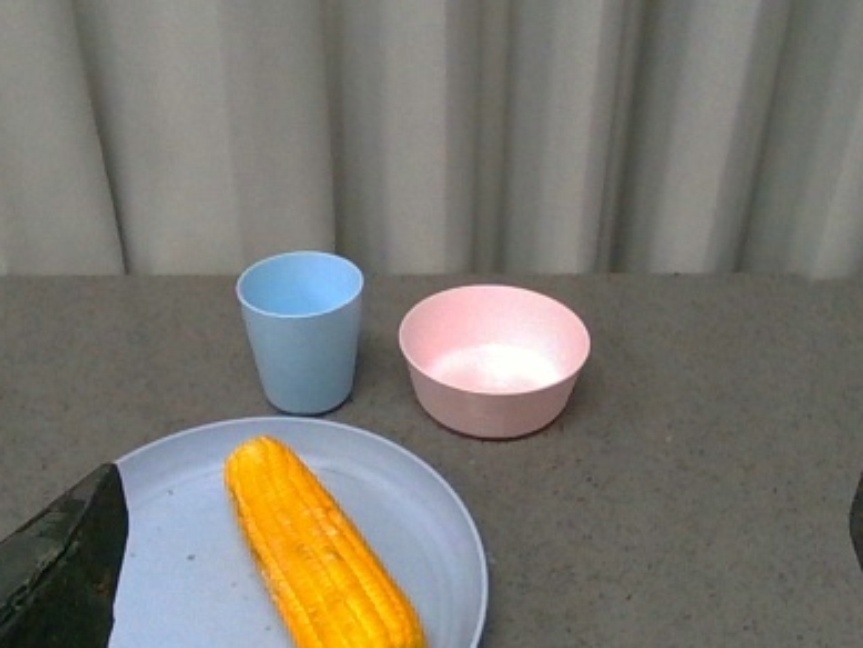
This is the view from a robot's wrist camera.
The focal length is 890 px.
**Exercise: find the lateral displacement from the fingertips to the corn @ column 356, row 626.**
Left 0.026 m

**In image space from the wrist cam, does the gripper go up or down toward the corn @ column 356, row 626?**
Down

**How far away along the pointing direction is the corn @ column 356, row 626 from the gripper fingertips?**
0.170 m

